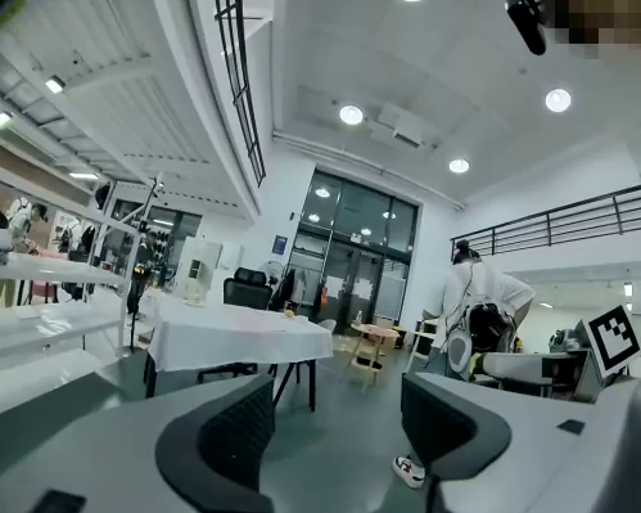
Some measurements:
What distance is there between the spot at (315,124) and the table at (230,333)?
That's roughly 568 centimetres.

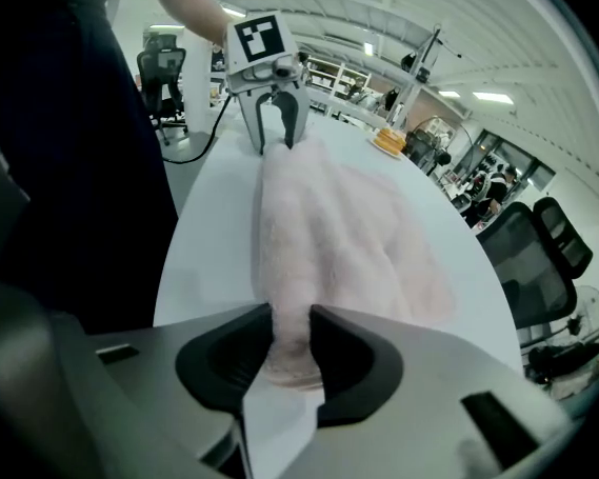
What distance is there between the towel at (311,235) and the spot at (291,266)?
That's roughly 4 centimetres.

